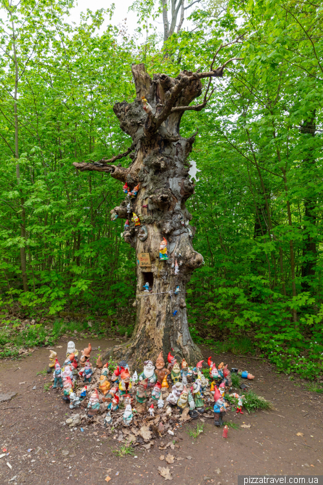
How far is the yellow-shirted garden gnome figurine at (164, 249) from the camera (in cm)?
415.6
